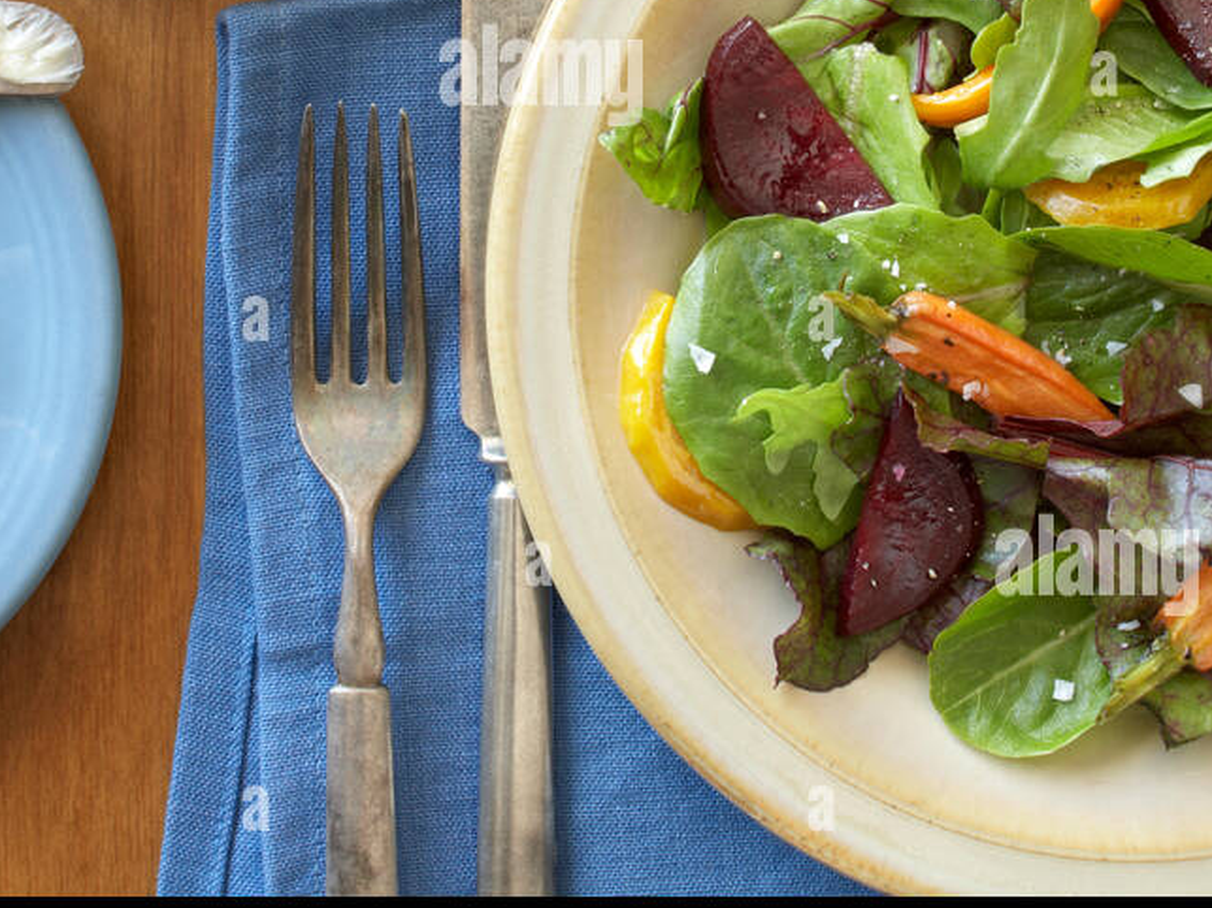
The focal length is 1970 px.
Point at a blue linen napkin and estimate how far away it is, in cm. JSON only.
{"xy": [425, 511], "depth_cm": 43.0}
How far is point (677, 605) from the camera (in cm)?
39.0
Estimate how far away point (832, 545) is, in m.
0.39
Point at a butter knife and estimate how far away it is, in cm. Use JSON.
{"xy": [481, 117], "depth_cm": 41.9}
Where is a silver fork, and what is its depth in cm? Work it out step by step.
Location: (360, 470)
Edge pixels: (338, 110), (360, 890)
Apparent size = sqrt((360 - 338)**2 + (890 - 110)**2) = 780 px
True size ~ 16.7 cm
Distance from the camera = focal length * true size / apparent size = 1970 * 16.7 / 780 = 42.2 cm
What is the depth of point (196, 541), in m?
0.44
